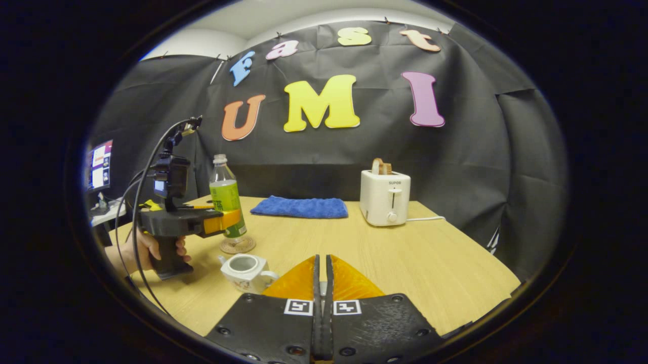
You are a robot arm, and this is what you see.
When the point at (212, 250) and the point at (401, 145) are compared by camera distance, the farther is the point at (401, 145).
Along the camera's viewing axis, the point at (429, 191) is 0.584 meters out.
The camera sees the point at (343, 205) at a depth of 0.614 meters.
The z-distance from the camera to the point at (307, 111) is 0.663 meters.
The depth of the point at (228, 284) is 0.188 meters.
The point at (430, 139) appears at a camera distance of 0.515 meters.
